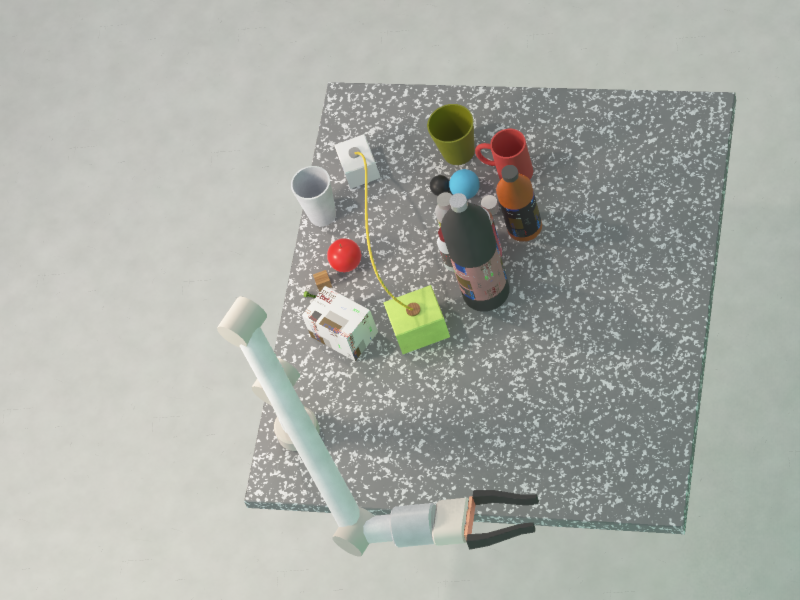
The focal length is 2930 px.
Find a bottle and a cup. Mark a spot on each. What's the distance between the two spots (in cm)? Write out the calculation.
Bottle: at (474, 255), depth ≈ 519.5 cm
Cup: at (453, 133), depth ≈ 555.0 cm
Offset in the image plane ≈ 23.9 cm
Depth offset = 555.0 - 519.5 = 35.5 cm
Total distance = √(offset in the image plane² + depth offset²) = √(23.9² + 35.5²) = 42.8 cm
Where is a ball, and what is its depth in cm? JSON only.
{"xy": [439, 185], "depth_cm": 547.5}
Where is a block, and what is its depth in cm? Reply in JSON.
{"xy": [322, 280], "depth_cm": 543.0}
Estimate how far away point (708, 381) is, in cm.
618.8
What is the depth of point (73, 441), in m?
6.40
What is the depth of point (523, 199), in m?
5.31
